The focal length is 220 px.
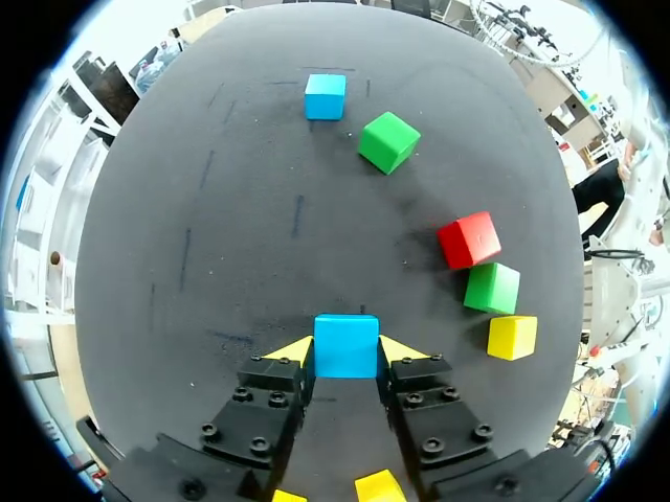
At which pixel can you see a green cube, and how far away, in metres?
(387, 141), 0.129 metres

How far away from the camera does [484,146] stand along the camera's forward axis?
17.6 centimetres

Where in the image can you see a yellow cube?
(512, 337)

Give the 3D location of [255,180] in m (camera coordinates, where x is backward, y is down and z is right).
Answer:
(-0.147, -0.056, -0.066)

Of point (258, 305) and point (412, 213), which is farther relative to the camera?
point (412, 213)

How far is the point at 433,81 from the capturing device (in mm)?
189

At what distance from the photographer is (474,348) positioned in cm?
14.1

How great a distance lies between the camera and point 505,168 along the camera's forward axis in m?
0.174

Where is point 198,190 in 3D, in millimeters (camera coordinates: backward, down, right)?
(-141, -52, -116)

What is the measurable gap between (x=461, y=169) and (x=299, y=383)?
7.75 inches

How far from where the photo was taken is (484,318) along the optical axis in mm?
145

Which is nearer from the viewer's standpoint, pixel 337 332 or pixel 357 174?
pixel 337 332

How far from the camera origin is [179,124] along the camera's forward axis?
0.494 ft

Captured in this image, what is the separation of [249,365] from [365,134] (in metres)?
0.148

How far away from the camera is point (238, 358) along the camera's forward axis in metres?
0.125

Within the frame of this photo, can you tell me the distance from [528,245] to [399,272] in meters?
0.146

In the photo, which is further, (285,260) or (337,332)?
(285,260)

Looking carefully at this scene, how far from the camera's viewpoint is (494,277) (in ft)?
0.391

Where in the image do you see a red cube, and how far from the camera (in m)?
(468, 238), 0.122 m

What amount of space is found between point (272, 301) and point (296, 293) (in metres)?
0.017
